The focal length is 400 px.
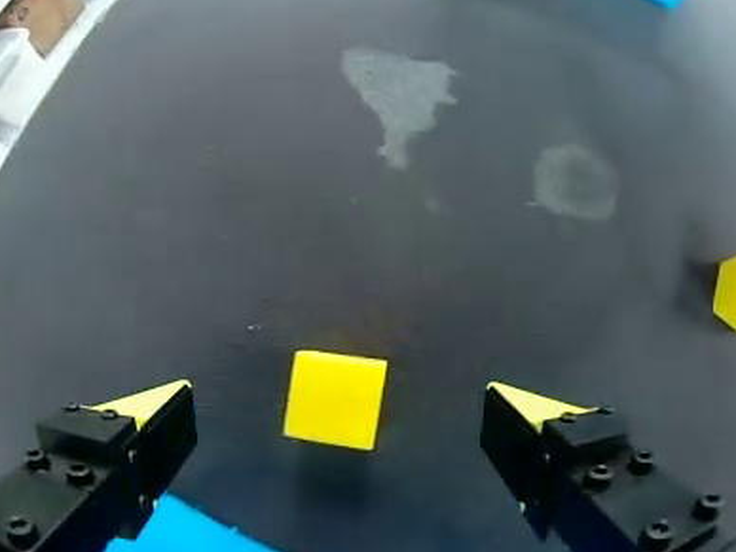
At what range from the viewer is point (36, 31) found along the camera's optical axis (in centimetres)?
83.0

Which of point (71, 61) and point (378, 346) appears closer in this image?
point (378, 346)

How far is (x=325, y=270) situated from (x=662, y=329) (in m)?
0.17

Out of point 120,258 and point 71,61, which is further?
point 71,61

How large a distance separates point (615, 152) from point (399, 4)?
151mm

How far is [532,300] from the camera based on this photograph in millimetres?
161

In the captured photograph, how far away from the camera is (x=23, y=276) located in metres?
0.17

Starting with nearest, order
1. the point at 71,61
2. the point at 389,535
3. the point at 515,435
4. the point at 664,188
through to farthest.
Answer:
the point at 515,435 < the point at 389,535 < the point at 664,188 < the point at 71,61

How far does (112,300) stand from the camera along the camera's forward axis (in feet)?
0.55

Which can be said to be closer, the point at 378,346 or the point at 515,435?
the point at 515,435

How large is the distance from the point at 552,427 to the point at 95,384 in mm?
192

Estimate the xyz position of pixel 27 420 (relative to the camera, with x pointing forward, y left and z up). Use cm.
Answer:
(15.3, 18.8, -8.8)

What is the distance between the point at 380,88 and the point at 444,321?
0.12 m

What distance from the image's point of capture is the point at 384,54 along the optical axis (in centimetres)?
19.1

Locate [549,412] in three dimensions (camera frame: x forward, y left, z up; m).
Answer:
(0.094, -0.048, -0.037)

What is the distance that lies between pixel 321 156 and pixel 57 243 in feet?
0.52

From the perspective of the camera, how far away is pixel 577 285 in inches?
6.35

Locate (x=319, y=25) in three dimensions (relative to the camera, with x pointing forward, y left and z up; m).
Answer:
(0.198, 0.026, 0.145)

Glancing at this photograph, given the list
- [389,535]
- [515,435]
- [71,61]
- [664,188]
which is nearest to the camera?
[515,435]

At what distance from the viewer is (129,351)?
0.530 ft

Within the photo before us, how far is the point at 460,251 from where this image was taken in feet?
0.55

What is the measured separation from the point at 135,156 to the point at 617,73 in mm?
286

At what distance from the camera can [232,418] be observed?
0.508 feet
